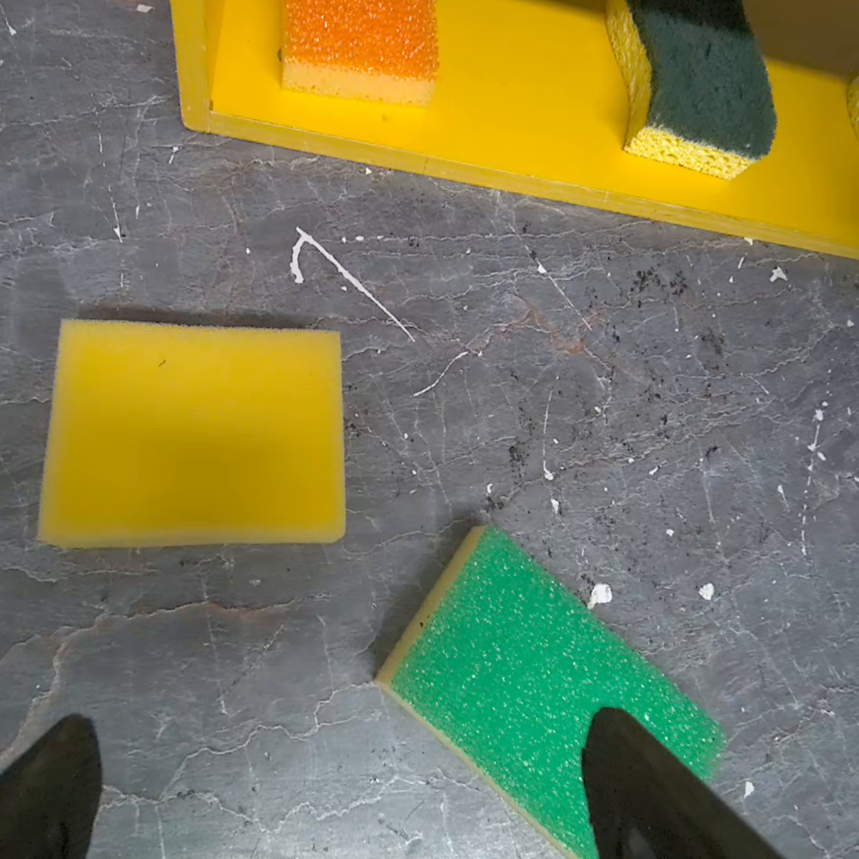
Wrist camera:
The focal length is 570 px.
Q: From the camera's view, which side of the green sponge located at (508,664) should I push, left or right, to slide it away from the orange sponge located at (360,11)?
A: left
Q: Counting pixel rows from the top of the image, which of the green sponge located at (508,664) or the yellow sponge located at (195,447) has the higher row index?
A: the green sponge
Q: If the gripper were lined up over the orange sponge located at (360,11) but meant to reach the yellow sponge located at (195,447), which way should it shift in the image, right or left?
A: left
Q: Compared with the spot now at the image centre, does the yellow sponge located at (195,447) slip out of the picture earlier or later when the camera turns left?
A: later
